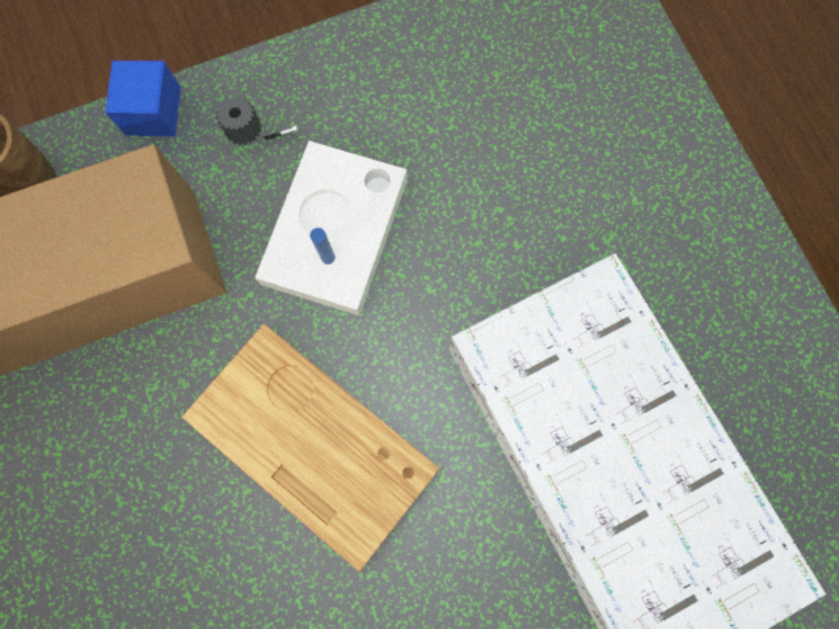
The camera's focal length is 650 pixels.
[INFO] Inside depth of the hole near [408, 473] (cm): 1cm
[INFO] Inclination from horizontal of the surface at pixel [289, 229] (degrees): 0°
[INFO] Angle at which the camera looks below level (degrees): 77°
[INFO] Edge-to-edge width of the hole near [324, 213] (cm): 4cm
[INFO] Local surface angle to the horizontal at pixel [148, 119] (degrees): 89°
